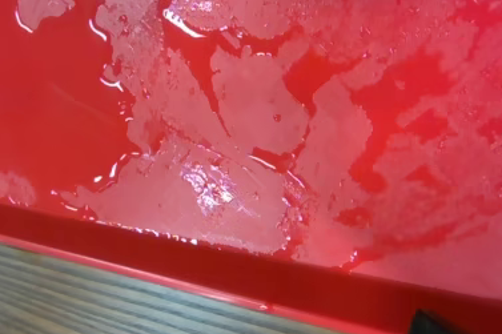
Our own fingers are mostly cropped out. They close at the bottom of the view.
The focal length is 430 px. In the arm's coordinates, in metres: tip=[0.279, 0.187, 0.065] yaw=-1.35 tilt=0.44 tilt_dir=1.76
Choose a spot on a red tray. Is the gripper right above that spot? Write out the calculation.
Red tray: pixel (289, 121)
Going straight down, the gripper lands at: (287, 190)
Error right in the picture ≈ -0.001 m
Error up in the picture ≈ 0.026 m
Picture right, in the arm's axes = (cos(yaw), sin(yaw)) = (cos(-1.35), sin(-1.35)) = (0.219, -0.976)
Picture up, in the arm's axes = (-sin(yaw), cos(yaw)) = (0.976, 0.219)
Move = error right * picture right + error up * picture up = -0.001 * (0.219, -0.976) + 0.026 * (0.976, 0.219) = (0.025, 0.007) m
Goal = tip + move = (0.279, 0.187) + (0.025, 0.007) = (0.304, 0.194) m
Length of the move = sqrt(0.025^2 + 0.007^2) = 0.026 m
Lined up (within 0.02 m)? 0.026 >= 0.02, so no
